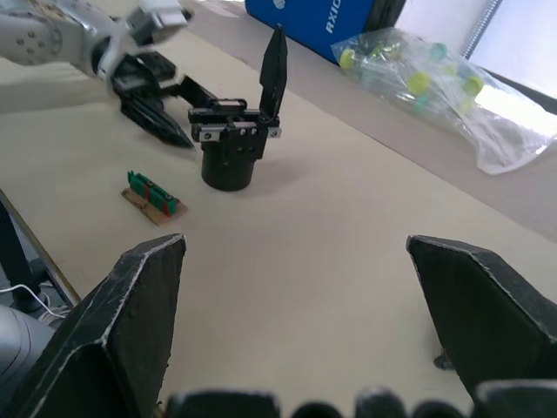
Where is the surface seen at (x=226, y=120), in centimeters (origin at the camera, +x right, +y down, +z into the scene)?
(-4.3, -6.9, 27.7)

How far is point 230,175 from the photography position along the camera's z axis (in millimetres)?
297

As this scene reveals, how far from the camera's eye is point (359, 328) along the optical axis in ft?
0.761

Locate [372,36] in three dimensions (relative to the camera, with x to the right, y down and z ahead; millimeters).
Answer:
(168, -309, 617)

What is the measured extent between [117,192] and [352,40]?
1.734 feet

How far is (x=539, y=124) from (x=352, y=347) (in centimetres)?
55.3

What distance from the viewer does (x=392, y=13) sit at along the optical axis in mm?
636

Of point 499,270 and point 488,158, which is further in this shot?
point 488,158

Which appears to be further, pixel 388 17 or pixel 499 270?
pixel 388 17

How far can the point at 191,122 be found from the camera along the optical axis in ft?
0.880

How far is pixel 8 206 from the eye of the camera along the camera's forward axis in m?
0.241

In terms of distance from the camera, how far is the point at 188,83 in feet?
1.258

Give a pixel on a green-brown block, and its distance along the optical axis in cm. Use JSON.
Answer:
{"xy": [152, 198], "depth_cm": 26.7}

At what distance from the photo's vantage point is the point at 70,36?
12.84 inches

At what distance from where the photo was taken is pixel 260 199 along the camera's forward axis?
313mm

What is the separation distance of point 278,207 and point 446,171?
10.35 inches
